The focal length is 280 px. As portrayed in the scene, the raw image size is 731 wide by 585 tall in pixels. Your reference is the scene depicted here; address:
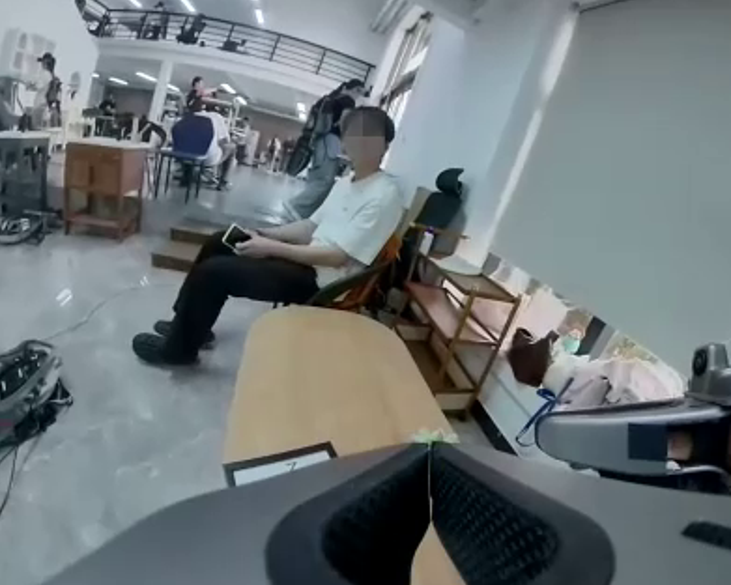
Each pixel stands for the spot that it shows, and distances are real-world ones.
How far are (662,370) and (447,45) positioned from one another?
145.19 inches

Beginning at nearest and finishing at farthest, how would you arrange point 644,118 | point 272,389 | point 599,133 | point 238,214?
point 272,389 < point 644,118 < point 599,133 < point 238,214

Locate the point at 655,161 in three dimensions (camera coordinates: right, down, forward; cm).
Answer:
(122.9, -61.3, 78.3)

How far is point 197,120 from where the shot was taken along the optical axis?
2.545m

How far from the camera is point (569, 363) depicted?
97.9cm

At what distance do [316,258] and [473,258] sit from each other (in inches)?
45.32

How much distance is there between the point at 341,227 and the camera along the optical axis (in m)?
1.193

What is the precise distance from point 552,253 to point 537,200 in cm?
37.3

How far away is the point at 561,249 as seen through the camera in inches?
48.82

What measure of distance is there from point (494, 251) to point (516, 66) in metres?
1.306

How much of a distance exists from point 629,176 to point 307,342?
5.039ft

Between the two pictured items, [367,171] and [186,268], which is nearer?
[367,171]

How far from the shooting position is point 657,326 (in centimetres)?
73.3

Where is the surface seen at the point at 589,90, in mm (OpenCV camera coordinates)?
(1216, -1209, 1113)

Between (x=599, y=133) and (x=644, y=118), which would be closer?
(x=644, y=118)

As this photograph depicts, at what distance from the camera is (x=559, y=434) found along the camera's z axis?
12.4 cm

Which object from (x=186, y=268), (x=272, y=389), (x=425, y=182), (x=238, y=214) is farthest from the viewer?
(x=238, y=214)

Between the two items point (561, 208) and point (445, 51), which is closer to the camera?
point (561, 208)

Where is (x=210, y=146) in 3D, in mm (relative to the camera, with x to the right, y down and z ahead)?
(-1622, -1465, 2666)

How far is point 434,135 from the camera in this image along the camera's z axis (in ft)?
7.958

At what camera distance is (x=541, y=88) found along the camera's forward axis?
1407mm

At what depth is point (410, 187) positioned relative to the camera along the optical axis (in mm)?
2730

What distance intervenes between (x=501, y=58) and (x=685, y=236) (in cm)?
181.1
